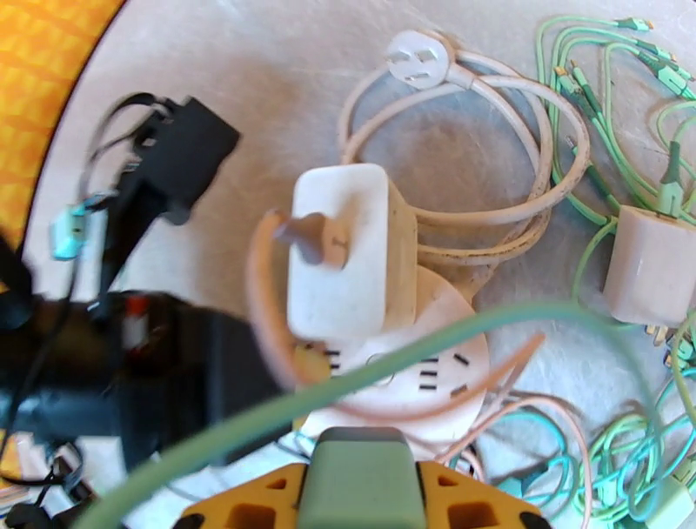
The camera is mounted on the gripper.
<question>Depth check: which is nearer the camera, the surface at (x=467, y=371) or the surface at (x=159, y=72)?</question>
<answer>surface at (x=467, y=371)</answer>
<question>I'm wondering how far the surface at (x=550, y=199) is from the surface at (x=467, y=371). Report lengths in mm. Leave out the unit.</question>
<answer>91</answer>
<question>What's the depth of the surface at (x=211, y=209) in this frame? Report lengths in mm. Leave out the unit.</question>
<answer>225</answer>
<question>Estimate the camera's range to the surface at (x=206, y=357). Report lengths in mm. Leave out the unit.</question>
<answer>118</answer>
<question>Distance of the surface at (x=220, y=296) from camera < 100 mm? (yes/no)</question>
<answer>No</answer>
<question>Need depth of the surface at (x=550, y=199) from the camera. Report lengths in mm. Leave out the unit.</question>
<answer>157</answer>
<question>How far would I have to move to get from the surface at (x=206, y=357) to the surface at (x=211, y=209) in a straight line? Report lengths in mm. Leave out the unit.</question>
<answer>138</answer>
